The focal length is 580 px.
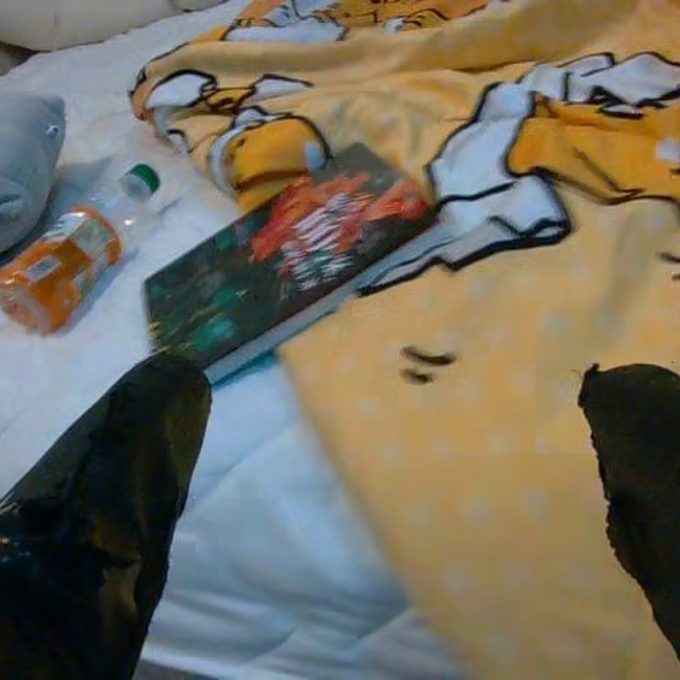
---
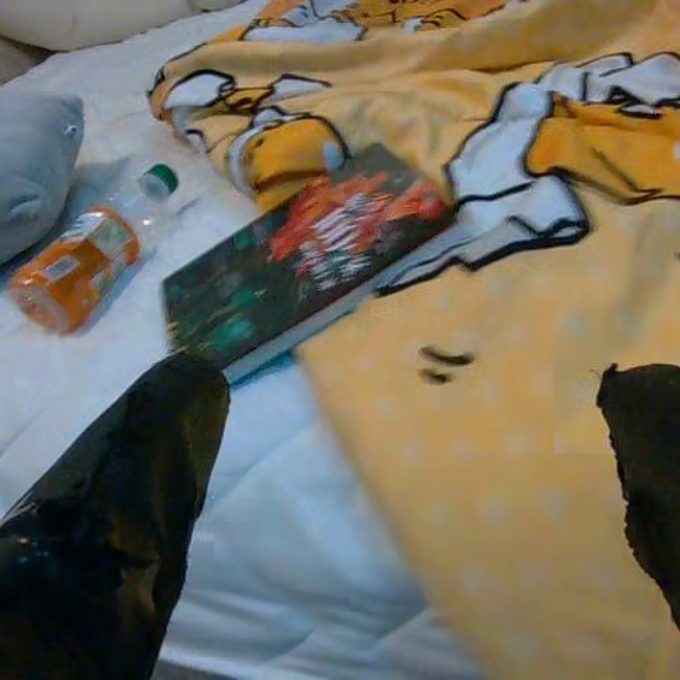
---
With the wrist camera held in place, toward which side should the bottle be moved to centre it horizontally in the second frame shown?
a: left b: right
b
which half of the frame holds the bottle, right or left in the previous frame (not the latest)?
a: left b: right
a
